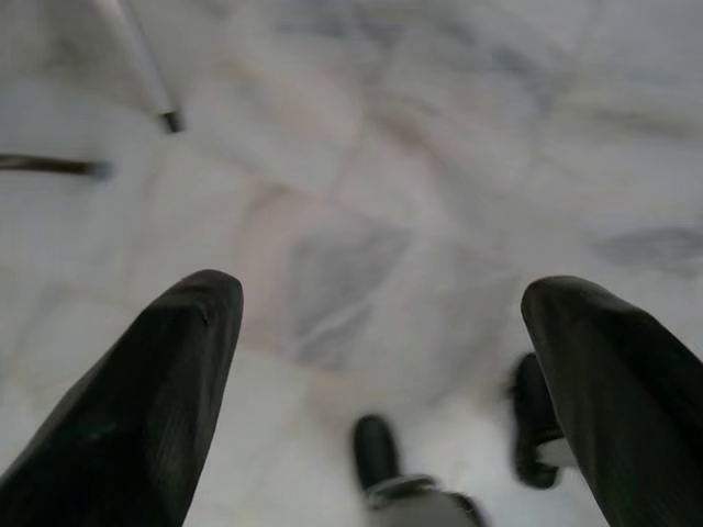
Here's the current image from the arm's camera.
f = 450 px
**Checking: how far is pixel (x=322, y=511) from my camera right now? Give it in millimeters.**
~640 mm

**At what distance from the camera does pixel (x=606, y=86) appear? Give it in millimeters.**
~813 mm

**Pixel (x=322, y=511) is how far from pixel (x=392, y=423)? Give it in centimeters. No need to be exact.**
~16 cm

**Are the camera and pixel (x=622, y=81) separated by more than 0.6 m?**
yes

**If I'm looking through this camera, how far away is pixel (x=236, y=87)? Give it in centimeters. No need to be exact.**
~76 cm

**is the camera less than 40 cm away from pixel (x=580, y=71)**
no

